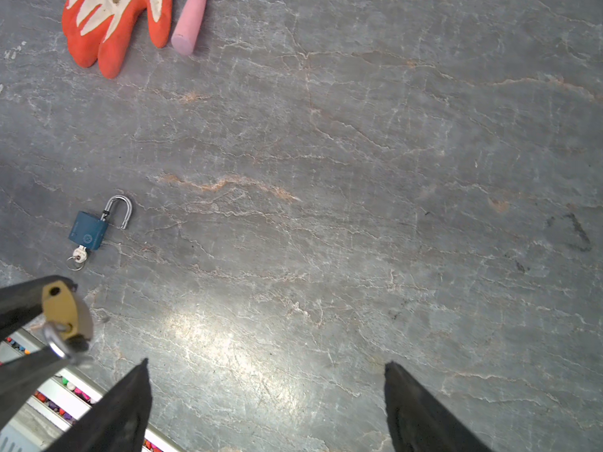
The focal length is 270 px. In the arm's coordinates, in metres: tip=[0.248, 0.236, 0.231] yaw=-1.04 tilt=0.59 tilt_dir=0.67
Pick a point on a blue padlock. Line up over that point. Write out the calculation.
Blue padlock: pixel (89, 233)
Spot straight below the gripper: (281, 295)
Error right in the picture: about -0.232 m
Error up in the picture: about 0.069 m
Picture right, in the arm's axes = (cos(yaw), sin(yaw)) = (cos(-1.04), sin(-1.04)) = (0.506, -0.862)
Picture up, in the arm's axes = (-sin(yaw), cos(yaw)) = (0.862, 0.506)
Move = error right * picture right + error up * picture up = -0.232 * (0.506, -0.862) + 0.069 * (0.862, 0.506) = (-0.058, 0.235) m
New position = tip + move = (0.248, 0.236) + (-0.058, 0.235) = (0.190, 0.471) m
Length of the move = sqrt((-0.058)^2 + 0.235^2) = 0.242 m
Lined up to begin with (within 0.02 m)? 0.242 >= 0.02, so no
